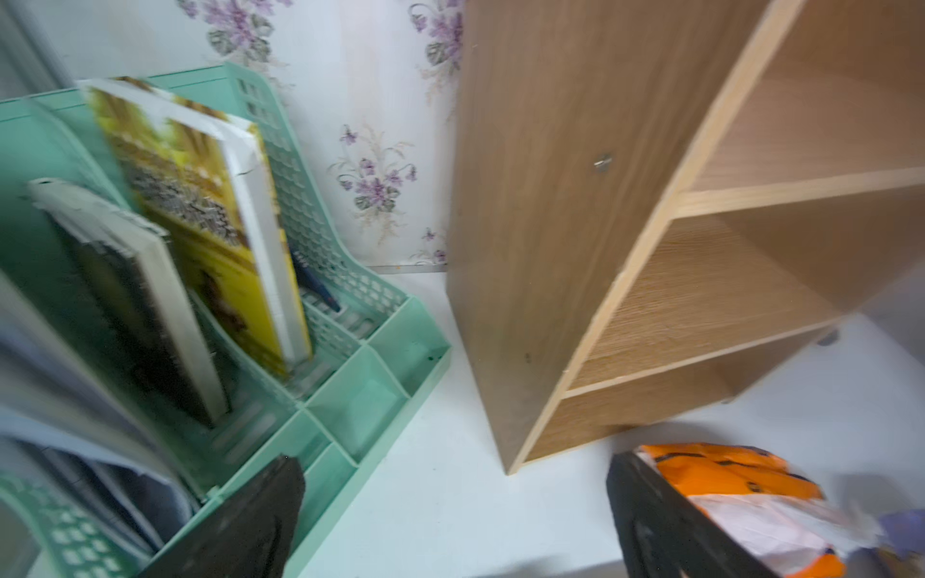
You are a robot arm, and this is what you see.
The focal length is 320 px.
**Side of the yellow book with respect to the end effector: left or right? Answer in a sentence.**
For the yellow book, it's left.

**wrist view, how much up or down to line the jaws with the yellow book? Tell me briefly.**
5.9cm up.

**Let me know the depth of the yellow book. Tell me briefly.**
Depth: 25.1cm.

